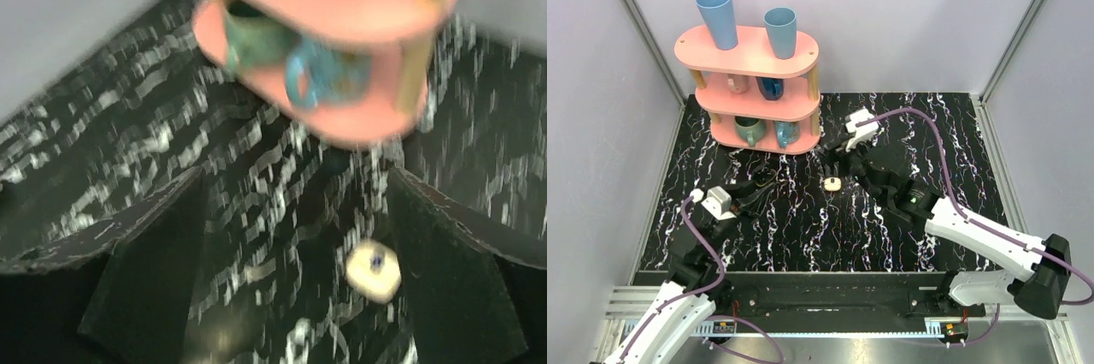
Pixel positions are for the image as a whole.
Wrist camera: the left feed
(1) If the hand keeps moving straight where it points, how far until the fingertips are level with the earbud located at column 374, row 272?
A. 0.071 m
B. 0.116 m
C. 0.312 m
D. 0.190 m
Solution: A
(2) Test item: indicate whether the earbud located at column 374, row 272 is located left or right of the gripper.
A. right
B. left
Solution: A
